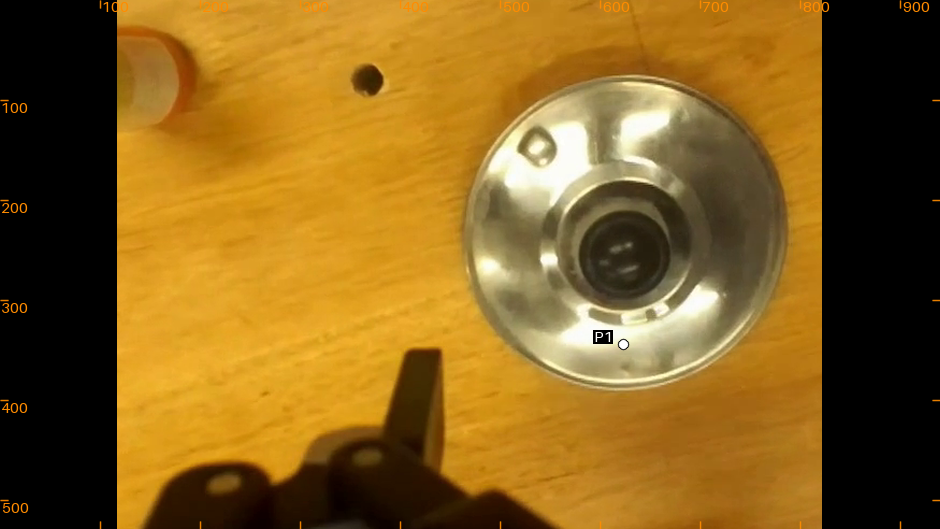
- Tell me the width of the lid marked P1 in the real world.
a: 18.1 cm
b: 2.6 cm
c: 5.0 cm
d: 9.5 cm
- d: 9.5 cm
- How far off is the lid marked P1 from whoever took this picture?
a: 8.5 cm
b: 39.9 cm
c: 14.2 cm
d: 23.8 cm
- d: 23.8 cm
